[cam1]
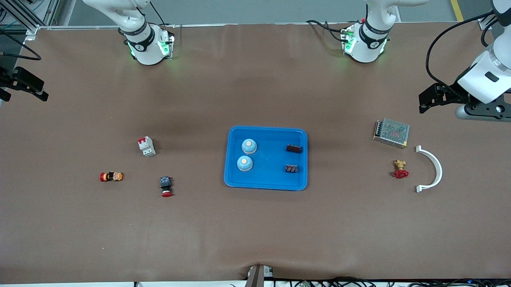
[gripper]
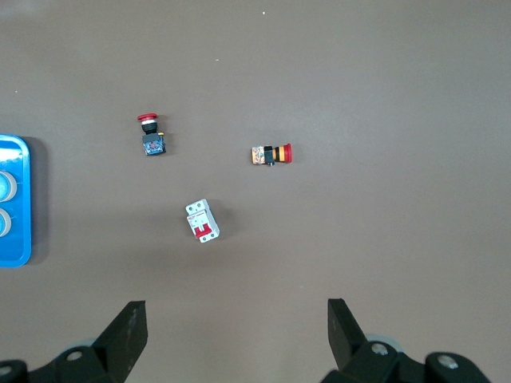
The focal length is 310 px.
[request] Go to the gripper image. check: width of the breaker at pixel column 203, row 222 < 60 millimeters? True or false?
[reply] true
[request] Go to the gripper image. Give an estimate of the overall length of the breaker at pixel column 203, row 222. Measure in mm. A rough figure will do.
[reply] 78 millimeters
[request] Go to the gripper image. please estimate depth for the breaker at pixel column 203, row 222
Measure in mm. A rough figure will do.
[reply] 575 millimeters
